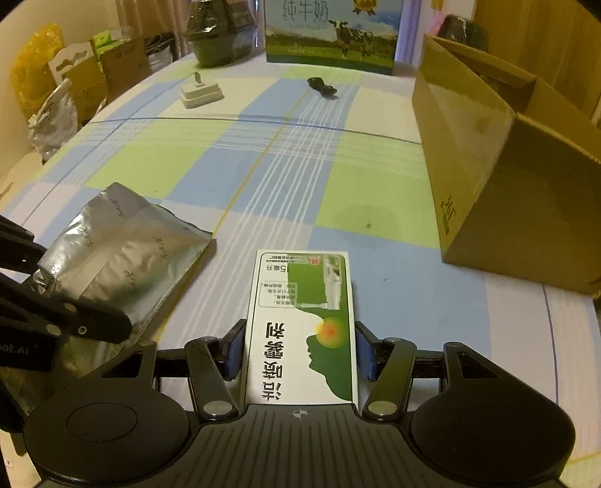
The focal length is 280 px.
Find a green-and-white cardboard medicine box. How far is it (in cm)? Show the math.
Position in the image: (304, 323)
Edge pixels: (246, 327), (354, 327)
Size in pixels = 354 - 246 = 108 px
Actual size: about 5.0 cm
Distance from the camera = focal length * actual size / size in pixels = 280 * 5.0 / 108 = 13.0 cm
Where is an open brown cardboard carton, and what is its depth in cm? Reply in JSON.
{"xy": [507, 180], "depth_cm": 13.0}
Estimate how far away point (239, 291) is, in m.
0.188
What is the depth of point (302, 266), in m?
0.148
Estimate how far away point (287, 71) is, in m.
0.467
